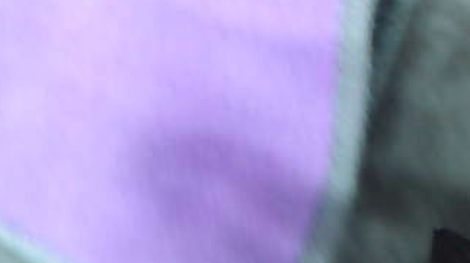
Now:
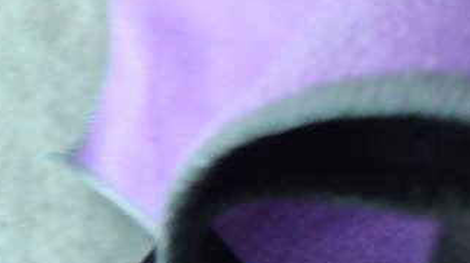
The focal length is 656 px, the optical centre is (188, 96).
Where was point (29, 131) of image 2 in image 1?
out of view
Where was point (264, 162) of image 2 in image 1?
moved
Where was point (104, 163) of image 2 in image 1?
out of view
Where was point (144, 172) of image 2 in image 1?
out of view
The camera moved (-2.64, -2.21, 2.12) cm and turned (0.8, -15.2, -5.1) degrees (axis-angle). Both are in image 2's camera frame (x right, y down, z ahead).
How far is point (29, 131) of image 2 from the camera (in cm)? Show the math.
In image 1: out of view, so can't triangulate
Estimated depth: about 32.8 cm
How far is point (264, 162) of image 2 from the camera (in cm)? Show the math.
In image 1: it moved, so can't triangulate
Estimated depth: about 11.1 cm
